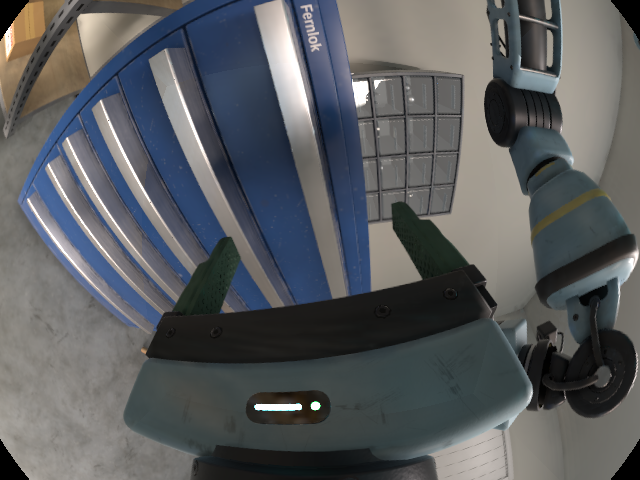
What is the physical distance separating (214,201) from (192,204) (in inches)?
2.79

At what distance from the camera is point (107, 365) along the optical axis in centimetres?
50.6

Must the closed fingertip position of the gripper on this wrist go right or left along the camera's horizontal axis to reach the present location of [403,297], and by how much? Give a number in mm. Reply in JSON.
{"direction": "right", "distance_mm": 30}

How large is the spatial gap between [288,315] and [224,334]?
0.021 meters

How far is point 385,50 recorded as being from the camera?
45.4cm

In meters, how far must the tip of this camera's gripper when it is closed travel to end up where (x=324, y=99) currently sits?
0.134

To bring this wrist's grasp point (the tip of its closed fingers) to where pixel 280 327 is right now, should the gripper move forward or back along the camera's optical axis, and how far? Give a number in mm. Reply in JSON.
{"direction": "back", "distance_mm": 92}

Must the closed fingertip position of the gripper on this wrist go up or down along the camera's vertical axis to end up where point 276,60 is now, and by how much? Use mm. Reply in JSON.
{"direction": "up", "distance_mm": 135}

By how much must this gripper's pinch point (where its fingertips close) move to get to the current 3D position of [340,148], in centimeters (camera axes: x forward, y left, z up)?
(7.1, -2.7, 9.0)

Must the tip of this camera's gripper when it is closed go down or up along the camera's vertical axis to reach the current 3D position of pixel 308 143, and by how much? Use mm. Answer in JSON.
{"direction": "up", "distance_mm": 80}

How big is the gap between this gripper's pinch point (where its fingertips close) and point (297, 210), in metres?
0.133

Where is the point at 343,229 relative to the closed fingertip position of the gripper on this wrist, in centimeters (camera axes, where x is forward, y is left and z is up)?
(14.7, -3.7, 0.8)

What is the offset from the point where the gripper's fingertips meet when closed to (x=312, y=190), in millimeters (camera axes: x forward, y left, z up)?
(69, 1, 44)

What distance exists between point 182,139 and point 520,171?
1.226 ft

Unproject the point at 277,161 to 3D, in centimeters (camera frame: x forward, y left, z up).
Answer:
(23.5, 4.6, 8.6)

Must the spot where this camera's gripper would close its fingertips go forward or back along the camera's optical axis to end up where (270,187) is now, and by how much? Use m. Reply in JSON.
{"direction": "forward", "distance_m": 0.105}

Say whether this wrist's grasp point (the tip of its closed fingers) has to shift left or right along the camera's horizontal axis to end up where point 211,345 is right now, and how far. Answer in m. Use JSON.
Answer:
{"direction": "left", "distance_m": 0.027}

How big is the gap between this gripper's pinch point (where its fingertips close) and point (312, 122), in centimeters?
9.8

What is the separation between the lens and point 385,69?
49.4 cm

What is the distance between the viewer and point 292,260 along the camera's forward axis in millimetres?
343
